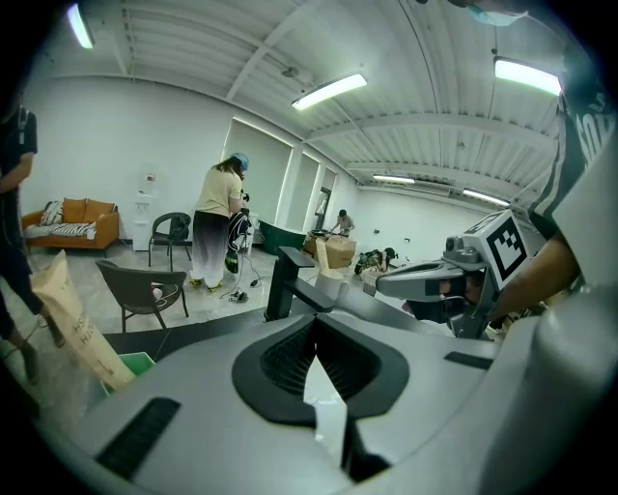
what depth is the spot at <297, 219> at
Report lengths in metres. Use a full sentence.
The estimated depth of the spot at <297, 219> from the camera is 4.06 m.
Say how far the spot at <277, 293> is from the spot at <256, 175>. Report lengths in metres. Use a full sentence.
The straight-line distance between the spot at <277, 293> and the spot at <256, 175> is 3.19 m.
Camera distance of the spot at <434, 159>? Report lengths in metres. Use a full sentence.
The camera sees the spot at <434, 159> at a depth of 2.32 m.
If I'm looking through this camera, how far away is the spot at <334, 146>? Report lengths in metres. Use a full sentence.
From the lens, the spot at <334, 146> is about 3.36 m away.
